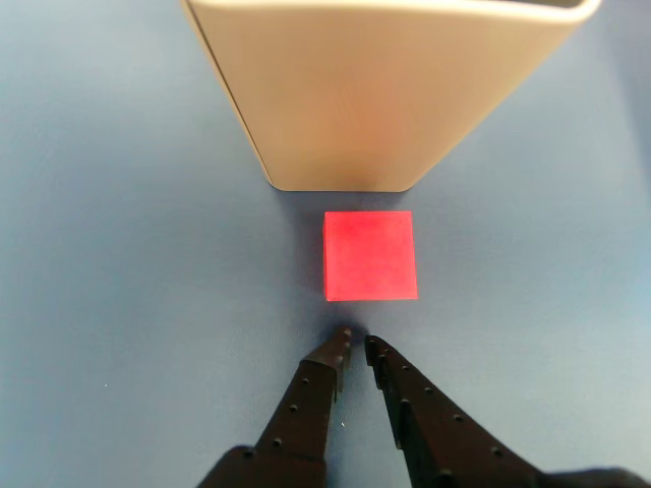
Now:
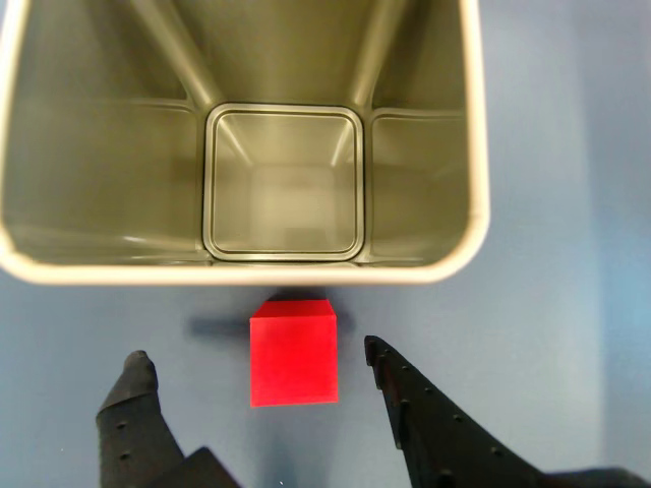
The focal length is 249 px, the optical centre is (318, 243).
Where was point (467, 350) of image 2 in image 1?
[552, 282]
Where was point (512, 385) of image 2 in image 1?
[605, 327]
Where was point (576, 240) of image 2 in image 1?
out of view
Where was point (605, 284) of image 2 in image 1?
out of view
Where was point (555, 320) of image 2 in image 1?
out of view
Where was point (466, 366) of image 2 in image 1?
[551, 302]
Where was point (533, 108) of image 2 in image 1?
out of view
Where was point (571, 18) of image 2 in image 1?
out of view
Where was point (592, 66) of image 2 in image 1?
out of view
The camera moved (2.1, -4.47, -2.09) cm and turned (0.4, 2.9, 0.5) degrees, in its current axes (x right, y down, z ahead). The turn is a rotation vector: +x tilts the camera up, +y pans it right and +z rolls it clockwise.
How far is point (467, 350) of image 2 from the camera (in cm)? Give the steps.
Same point in image 1: (552, 282)
Lens distortion: small
Without the rotation = (552, 282) rotated by (-0.4, -2.9, -0.5) degrees = (530, 280)
Parallax in y = 280 - 350 = -70 px
Pixels from centre = 280 - 243 = 37 px
Depth = (focal length * move down - pixels from centre * move ahead) / parallax = (249 * (-4.47) - 37 * (-2.09)) / (-70) = (-1113.03 - (-77.33)) / (-70) = -1035.7 / (-70) = 14.8 cm
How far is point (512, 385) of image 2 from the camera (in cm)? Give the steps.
Same point in image 1: (605, 327)
Lens distortion: small
Without the rotation = (605, 327) rotated by (-0.4, -2.9, -0.5) degrees = (579, 322)
Parallax in x = 579 - 512 = 67 px
Pixels from centre = 579 - 318 = 261 px
Depth = (focal length * move right - pixels from centre * move ahead) / parallax = (249 * 2.1 - 261 * (-2.09)) / 67 = (522.9 - (-545.49)) / 67 = 1068.39 / 67 = 15.9 cm
